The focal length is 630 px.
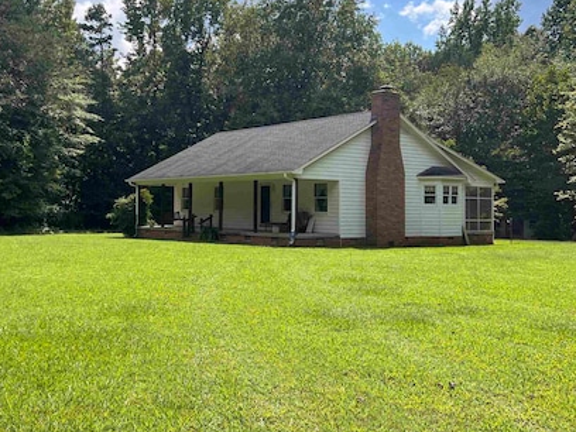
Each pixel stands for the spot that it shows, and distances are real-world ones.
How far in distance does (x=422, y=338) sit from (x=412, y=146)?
17013 millimetres

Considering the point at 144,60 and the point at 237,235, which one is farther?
the point at 144,60

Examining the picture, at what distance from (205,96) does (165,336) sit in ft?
118

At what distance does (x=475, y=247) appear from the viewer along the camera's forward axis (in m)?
20.5

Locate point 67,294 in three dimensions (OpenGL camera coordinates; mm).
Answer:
(-2875, -1019, -8030)

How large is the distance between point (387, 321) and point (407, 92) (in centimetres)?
4479

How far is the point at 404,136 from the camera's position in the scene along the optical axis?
22199 millimetres

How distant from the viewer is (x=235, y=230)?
76.7ft

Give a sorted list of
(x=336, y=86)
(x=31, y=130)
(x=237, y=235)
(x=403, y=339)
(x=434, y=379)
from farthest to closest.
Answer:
(x=336, y=86), (x=31, y=130), (x=237, y=235), (x=403, y=339), (x=434, y=379)

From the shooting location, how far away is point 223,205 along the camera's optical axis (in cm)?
2568

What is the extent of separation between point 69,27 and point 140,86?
21.3 ft

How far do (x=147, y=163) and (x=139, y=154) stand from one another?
746mm

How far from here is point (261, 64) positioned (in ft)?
131

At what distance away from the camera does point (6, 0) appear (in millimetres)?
29928

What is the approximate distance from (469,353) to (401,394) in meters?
1.30

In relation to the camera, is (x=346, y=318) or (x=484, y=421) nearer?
(x=484, y=421)

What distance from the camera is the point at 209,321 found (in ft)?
21.5

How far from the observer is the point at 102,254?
14.4m

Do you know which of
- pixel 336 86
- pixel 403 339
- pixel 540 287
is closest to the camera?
pixel 403 339

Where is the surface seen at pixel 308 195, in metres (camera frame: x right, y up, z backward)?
(0.69, 0.73, -22.09)

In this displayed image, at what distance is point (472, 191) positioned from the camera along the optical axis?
23.9m

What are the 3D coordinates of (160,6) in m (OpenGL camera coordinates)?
(-8.81, 14.47, -42.02)

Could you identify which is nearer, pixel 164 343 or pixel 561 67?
pixel 164 343
